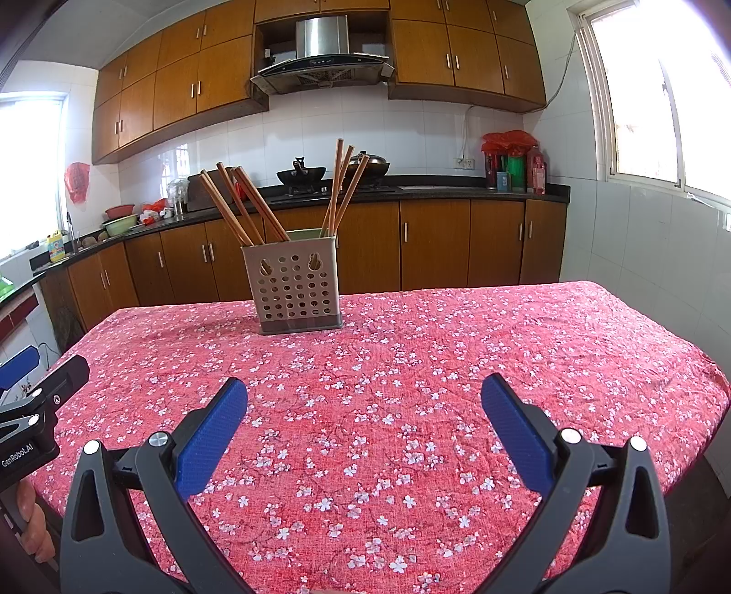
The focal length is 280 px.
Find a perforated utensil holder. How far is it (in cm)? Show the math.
Pixel: (293, 277)
Opposite edges: (250, 285), (337, 277)
Apparent size = √((337 - 250)² + (285 - 277)²) = 87 px
Physical size ≈ 12.8 cm
Distance from the camera = focal length × physical size / apparent size = 280 × 12.8 / 87 = 41.2 cm
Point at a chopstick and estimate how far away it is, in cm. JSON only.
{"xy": [255, 197], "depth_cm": 31.2}
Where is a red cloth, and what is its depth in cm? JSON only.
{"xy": [366, 471], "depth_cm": 20.3}
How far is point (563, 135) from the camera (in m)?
1.331
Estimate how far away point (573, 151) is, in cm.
128.2
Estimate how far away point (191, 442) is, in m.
0.063
